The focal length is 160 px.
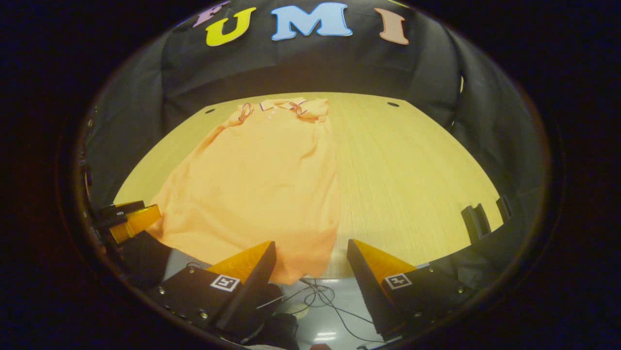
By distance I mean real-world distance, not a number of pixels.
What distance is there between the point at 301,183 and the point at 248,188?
0.082m

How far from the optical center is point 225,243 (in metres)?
0.160

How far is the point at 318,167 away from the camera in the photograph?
0.835 feet

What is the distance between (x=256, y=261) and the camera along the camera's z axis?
0.103 metres

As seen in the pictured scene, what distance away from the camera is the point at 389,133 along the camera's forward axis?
33.7cm

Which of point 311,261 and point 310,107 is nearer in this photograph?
point 311,261

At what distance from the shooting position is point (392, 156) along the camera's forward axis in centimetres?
27.3

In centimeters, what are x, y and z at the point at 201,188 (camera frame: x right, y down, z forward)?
(-19.0, 1.8, 22.2)

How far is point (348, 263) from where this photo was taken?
146 millimetres

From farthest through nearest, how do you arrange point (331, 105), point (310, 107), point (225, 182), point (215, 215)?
point (331, 105)
point (310, 107)
point (225, 182)
point (215, 215)

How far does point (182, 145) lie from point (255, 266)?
46.9 cm

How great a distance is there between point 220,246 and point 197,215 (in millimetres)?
70

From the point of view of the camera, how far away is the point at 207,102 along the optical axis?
62.4 centimetres

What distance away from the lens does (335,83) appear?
1.917 ft

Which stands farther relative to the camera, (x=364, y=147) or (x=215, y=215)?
(x=364, y=147)

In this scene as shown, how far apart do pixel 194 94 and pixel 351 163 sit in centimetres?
94.5

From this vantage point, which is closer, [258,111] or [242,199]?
[242,199]

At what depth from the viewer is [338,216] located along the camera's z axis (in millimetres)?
190

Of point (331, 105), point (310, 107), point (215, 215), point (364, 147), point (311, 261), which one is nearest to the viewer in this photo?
point (311, 261)

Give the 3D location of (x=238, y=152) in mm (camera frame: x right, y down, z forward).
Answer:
(-148, -63, 291)

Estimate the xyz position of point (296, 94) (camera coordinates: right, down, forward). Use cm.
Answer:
(-6.6, -44.4, 61.1)

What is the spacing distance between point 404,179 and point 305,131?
9.28 inches

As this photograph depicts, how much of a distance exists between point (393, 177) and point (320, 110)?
0.299m
